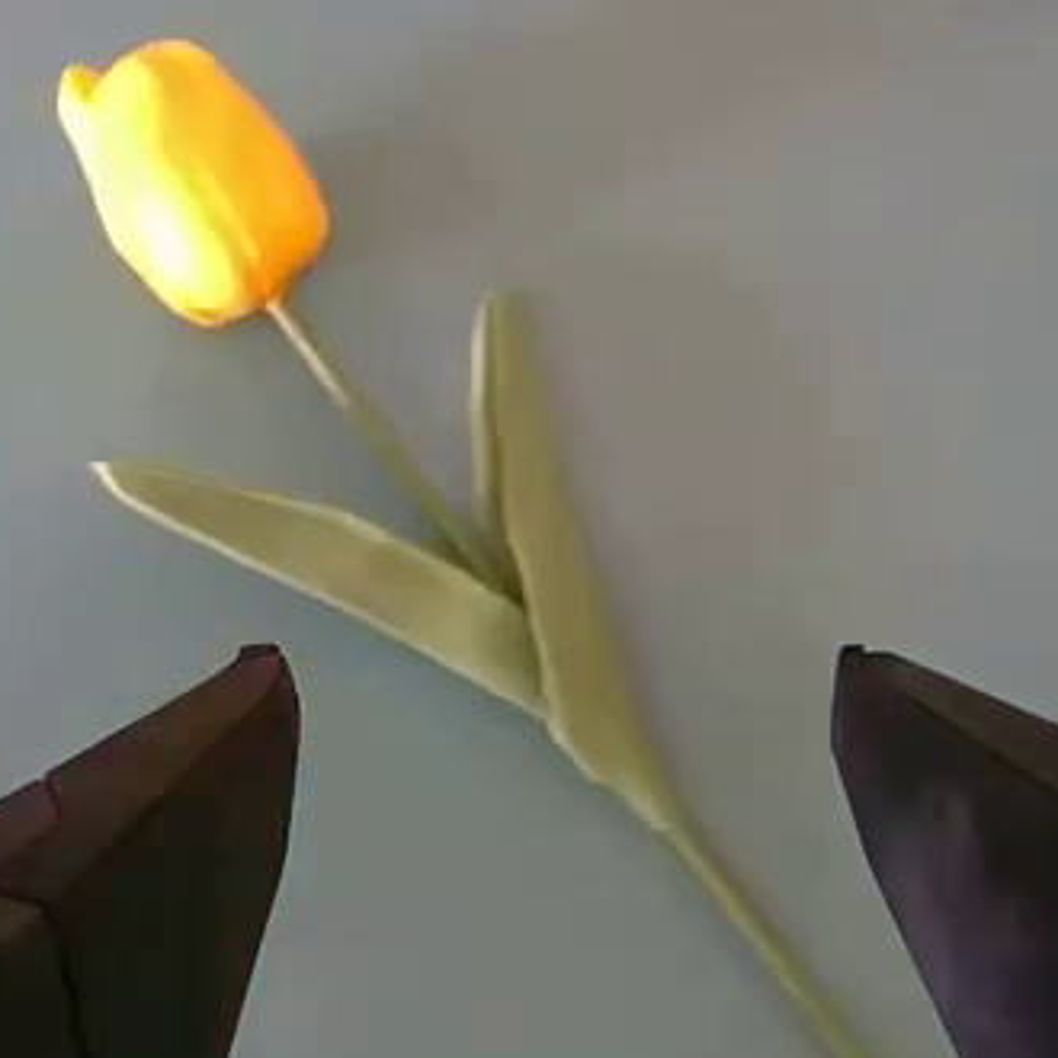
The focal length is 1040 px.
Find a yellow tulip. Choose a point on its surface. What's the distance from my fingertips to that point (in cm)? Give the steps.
Where the fingertips would meet: at (576, 691), depth: about 11.0 cm
Yellow tulip: at (209, 206), depth: about 16.6 cm
Ahead = object depth - fingertip depth = 16.6 - 11.0 = 5.6 cm
Right of the fingertips: about -5.4 cm
Down from the fingertips: about -6.8 cm
Distance = sqrt(ahead^2 + right^2 + down^2) = sqrt(5.6^2 + (-5.4)^2 + (-6.8)^2) = 10.3 cm
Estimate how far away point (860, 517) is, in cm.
20.2
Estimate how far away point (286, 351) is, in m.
0.196
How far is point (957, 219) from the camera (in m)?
0.204
